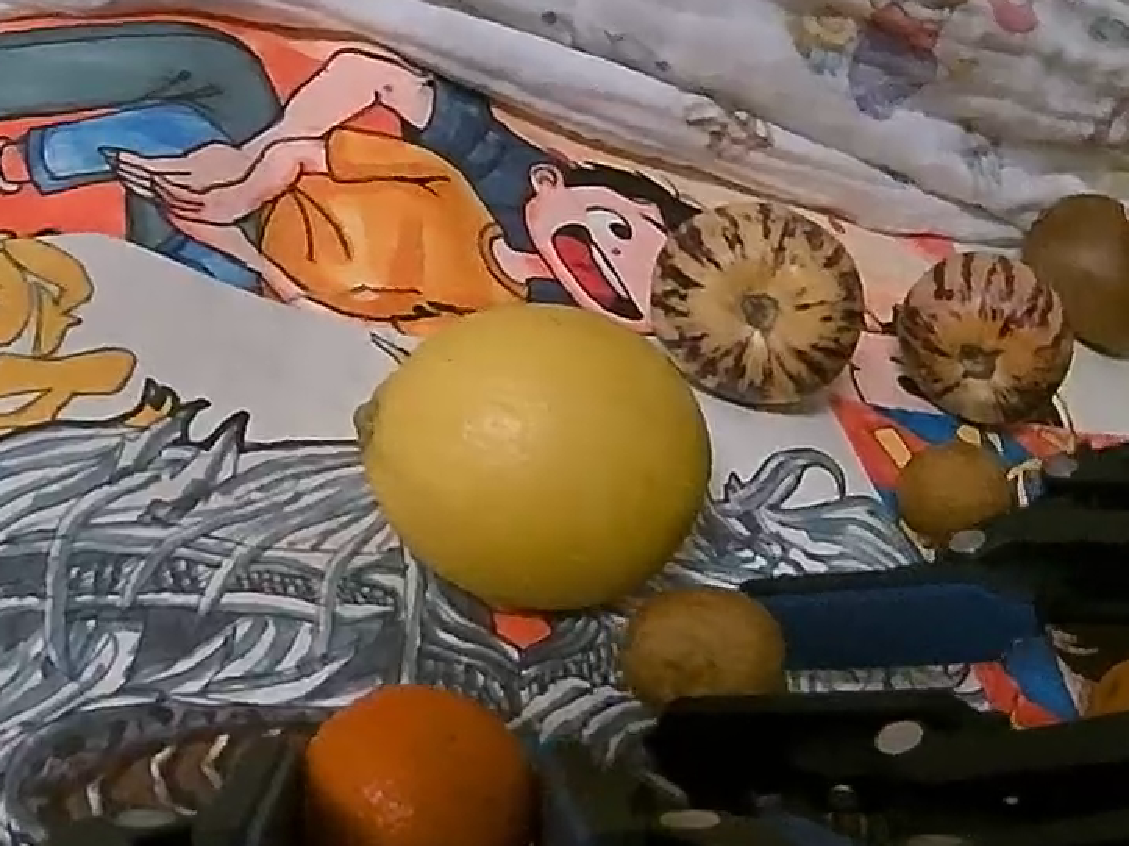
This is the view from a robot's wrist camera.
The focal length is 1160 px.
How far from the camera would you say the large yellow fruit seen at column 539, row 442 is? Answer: Approximately 19.2 cm.
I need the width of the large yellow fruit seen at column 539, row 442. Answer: Approximately 5.8 cm.
